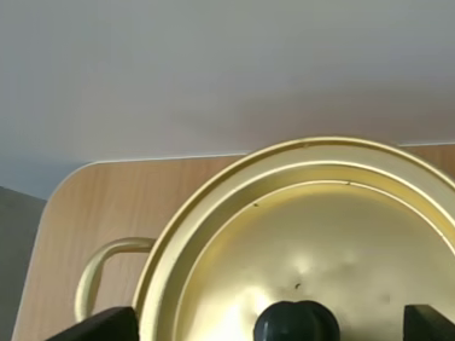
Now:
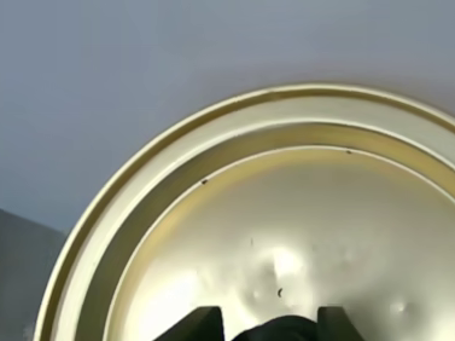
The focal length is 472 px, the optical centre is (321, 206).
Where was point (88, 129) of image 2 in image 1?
out of view
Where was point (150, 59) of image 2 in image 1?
out of view
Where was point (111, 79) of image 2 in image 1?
out of view
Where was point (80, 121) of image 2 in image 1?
out of view
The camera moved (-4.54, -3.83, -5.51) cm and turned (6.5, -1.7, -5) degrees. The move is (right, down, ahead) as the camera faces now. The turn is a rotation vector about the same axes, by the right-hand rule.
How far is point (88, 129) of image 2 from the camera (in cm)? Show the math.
Same point in image 1: out of view, so can't triangulate
Depth by eye ≈ 22.2 cm
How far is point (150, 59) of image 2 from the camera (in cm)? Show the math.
Same point in image 1: out of view, so can't triangulate
Depth by eye ≈ 16.4 cm
